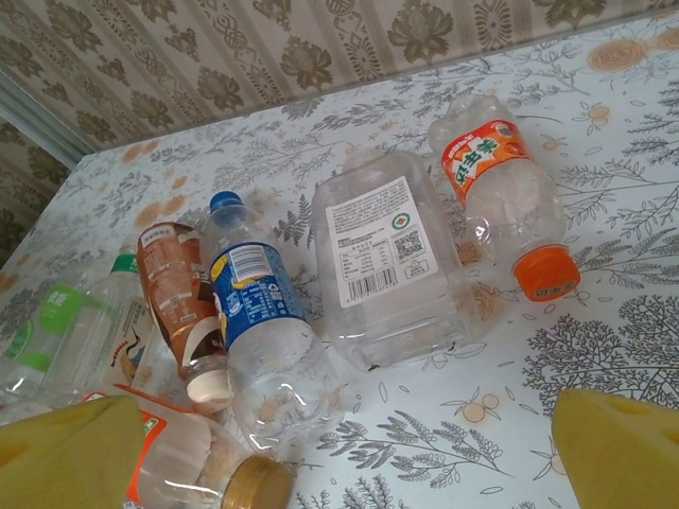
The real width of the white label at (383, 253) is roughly 5.8 cm.
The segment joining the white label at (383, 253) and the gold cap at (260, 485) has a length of 14.4 cm.
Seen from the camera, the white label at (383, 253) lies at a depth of 25.3 cm.
